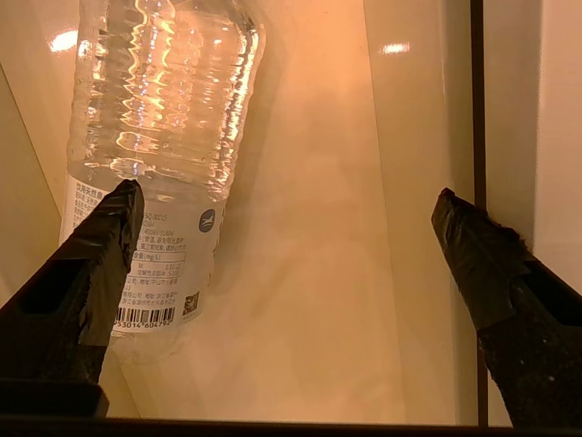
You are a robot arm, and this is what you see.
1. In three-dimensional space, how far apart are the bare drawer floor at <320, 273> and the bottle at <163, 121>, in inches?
That's roughly 5.6 inches.
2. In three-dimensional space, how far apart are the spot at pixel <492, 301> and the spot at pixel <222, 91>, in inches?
That's roughly 4.8 inches.
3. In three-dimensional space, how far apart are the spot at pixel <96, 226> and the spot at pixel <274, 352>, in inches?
That's roughly 7.5 inches.
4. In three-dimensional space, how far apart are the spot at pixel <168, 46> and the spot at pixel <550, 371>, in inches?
That's roughly 6.0 inches.
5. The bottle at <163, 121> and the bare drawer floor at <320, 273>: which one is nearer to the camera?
The bottle is closer to the camera.
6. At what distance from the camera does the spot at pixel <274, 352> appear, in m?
That's 0.262 metres.
